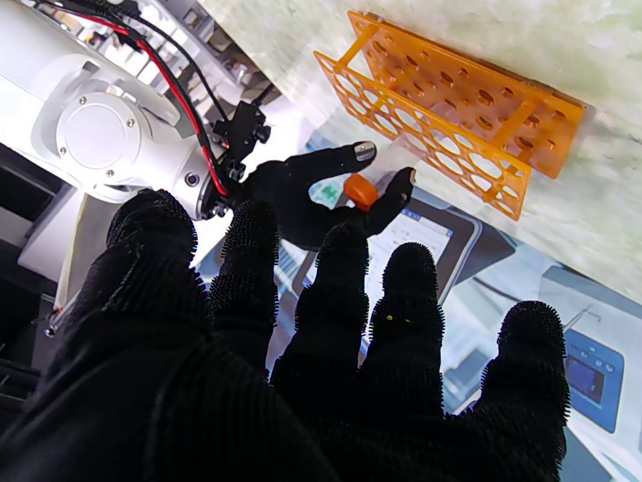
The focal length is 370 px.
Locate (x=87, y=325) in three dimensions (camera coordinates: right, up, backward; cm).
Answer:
(-4.2, -1.5, -6.3)

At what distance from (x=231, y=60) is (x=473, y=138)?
75.14 inches

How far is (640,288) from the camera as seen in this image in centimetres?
38.3

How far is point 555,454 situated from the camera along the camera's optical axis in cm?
9.0

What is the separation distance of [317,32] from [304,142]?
72.3 centimetres

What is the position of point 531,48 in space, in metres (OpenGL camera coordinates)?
(0.124, 0.114, -0.221)

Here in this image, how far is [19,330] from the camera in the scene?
3.791 m

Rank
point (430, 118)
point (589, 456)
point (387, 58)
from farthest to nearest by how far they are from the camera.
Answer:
point (589, 456)
point (387, 58)
point (430, 118)

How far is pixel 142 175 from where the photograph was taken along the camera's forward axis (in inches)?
11.74

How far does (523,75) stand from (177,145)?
0.260 meters

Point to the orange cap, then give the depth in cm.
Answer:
(361, 191), 31.6 cm

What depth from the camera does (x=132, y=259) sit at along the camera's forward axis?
0.072 m

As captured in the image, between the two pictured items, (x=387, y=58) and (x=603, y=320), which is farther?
(x=603, y=320)

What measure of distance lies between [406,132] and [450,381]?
0.459 m

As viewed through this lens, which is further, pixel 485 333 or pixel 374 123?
pixel 485 333

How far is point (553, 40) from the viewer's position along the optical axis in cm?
20.6

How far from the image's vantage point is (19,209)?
393.4 cm

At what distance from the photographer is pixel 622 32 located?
175mm
